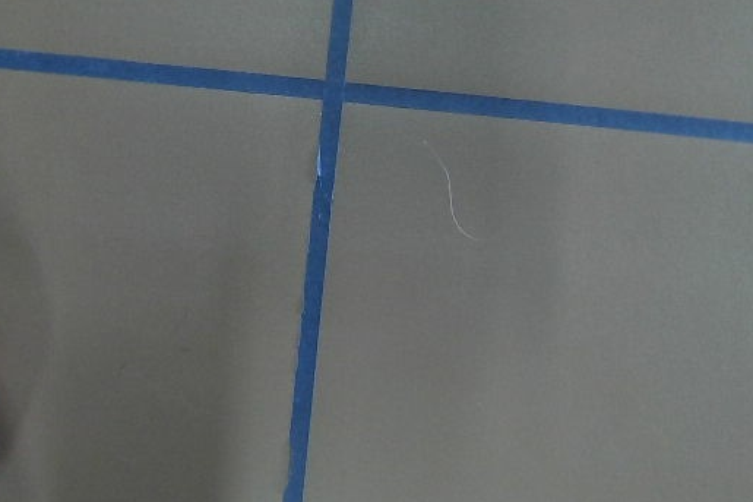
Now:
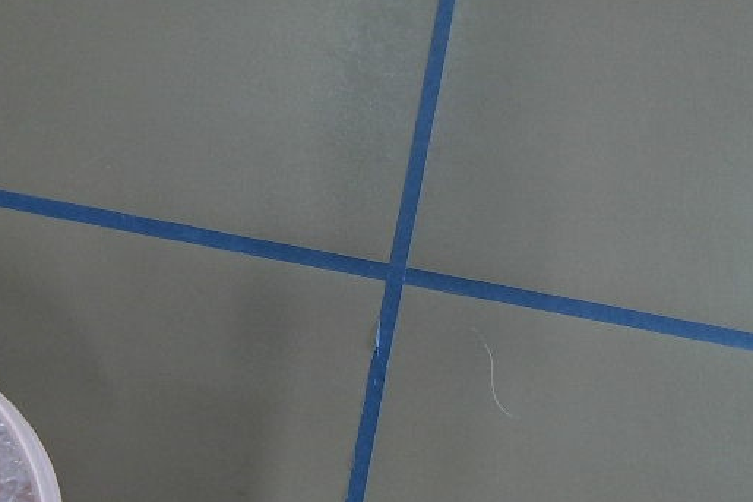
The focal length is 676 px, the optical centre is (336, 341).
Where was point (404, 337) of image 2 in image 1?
[348, 162]
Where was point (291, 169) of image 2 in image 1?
out of view
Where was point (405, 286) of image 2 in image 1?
[345, 104]
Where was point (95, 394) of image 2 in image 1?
[12, 256]
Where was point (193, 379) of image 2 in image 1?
[118, 231]
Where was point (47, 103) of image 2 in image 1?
out of view
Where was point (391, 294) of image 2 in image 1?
[330, 115]
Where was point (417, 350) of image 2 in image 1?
[364, 176]
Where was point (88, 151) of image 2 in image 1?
out of view
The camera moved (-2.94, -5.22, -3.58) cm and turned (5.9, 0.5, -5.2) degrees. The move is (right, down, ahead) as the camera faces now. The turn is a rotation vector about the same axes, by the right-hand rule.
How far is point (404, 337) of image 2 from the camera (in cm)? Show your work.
Same point in image 1: (348, 162)
Lens distortion: small
Corrected for the turn = (348, 162) rotated by (-5.9, -0.5, 5.2) degrees = (355, 236)
Shift in y = 236 − 337 = -101 px
Pixels from centre = 236 − 341 = -105 px
Depth = (focal length × move down − pixels from centre × move ahead) / shift = (676 × (-5.22) − (-105) × (-3.58)) / (-101) = (-3528.72 − 375.9) / (-101) = -3904.62 / (-101) = 38.7 cm
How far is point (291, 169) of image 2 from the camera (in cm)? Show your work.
Same point in image 1: out of view, so can't triangulate
Depth by eye ≈ 40.1 cm
